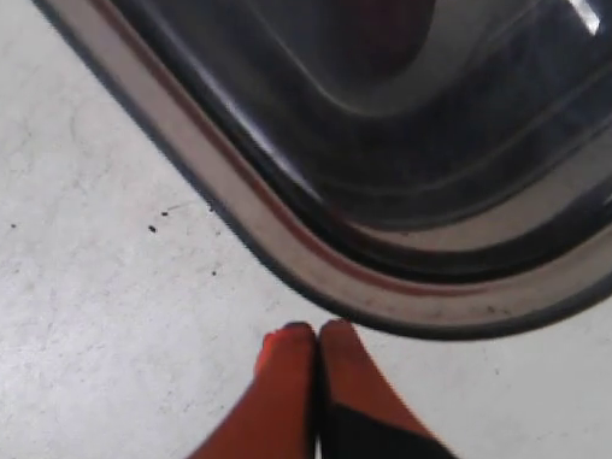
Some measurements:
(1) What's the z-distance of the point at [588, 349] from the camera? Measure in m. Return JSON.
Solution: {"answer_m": 0.179}
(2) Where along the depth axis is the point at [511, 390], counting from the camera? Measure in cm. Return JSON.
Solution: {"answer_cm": 18.4}
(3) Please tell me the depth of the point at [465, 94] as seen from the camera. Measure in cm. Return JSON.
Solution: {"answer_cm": 16.5}
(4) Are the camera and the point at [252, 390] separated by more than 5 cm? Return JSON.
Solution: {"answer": true}
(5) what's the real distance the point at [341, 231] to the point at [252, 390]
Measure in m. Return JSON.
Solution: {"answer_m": 0.093}
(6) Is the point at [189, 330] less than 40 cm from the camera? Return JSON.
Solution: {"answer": true}
